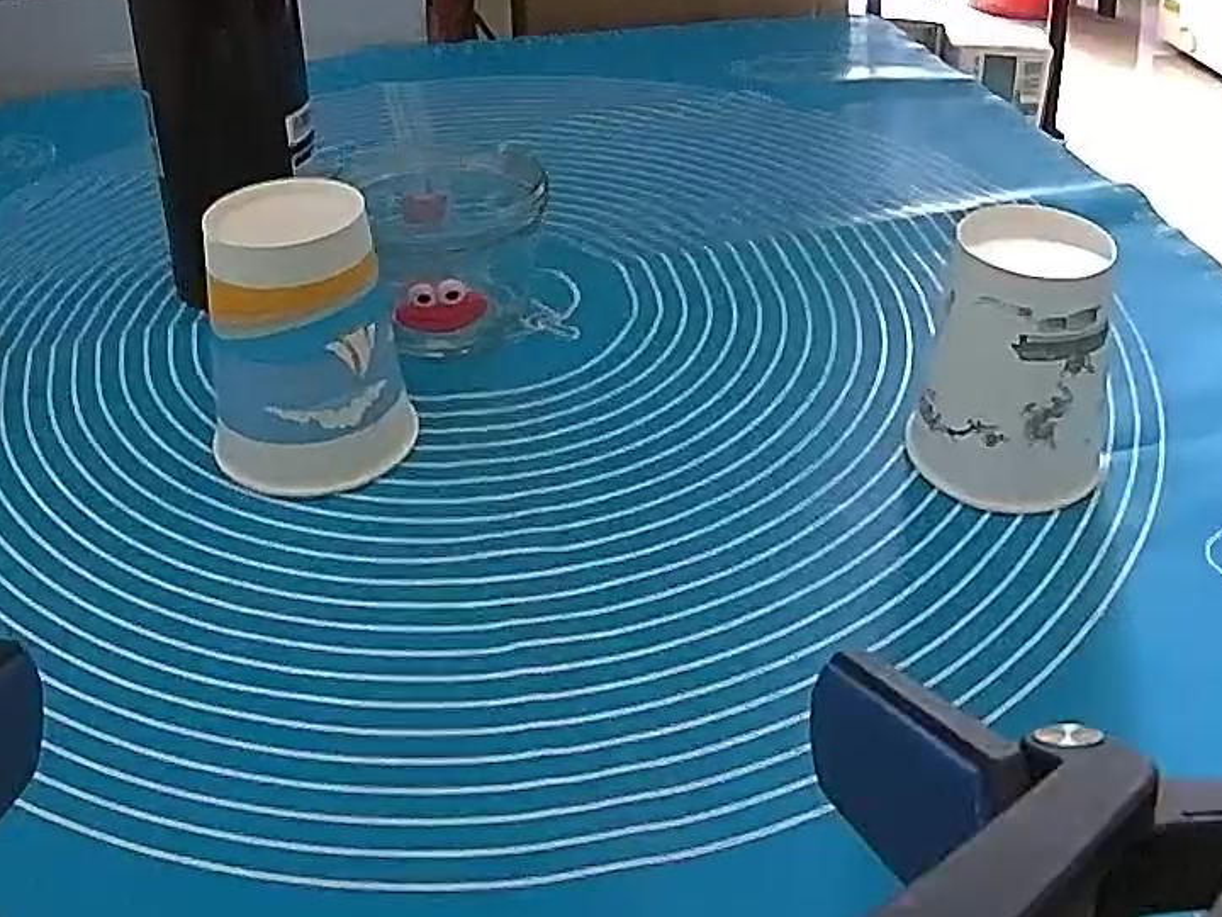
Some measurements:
If the right half of the photo were blacked out, could you still see the ink drawing @ (x=1020, y=357)? no
Sliding the ink drawing @ (x=1020, y=357) away from the tall black flask @ (x=209, y=48)? Push it left or right, as the camera sees it? right
